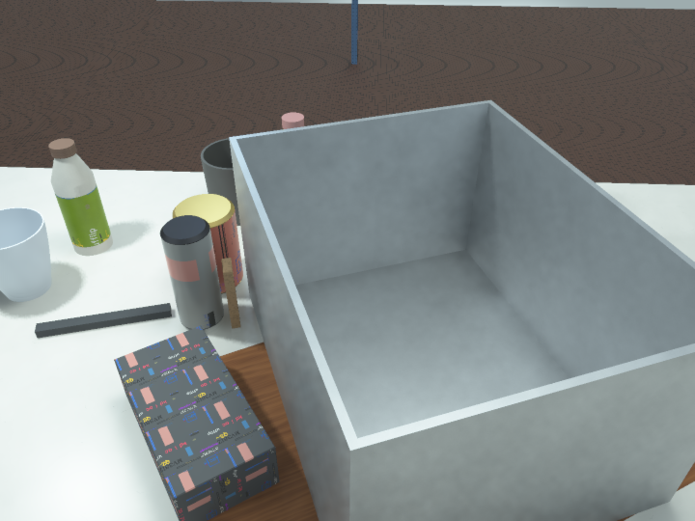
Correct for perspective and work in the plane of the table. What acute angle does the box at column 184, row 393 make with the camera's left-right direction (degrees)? 58°
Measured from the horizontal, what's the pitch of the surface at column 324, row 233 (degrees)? 90°
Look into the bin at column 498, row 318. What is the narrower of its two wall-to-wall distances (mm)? 294 millimeters
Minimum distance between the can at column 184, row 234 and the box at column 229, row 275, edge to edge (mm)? 7 millimeters
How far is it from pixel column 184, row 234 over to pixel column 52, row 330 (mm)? 213 millimeters
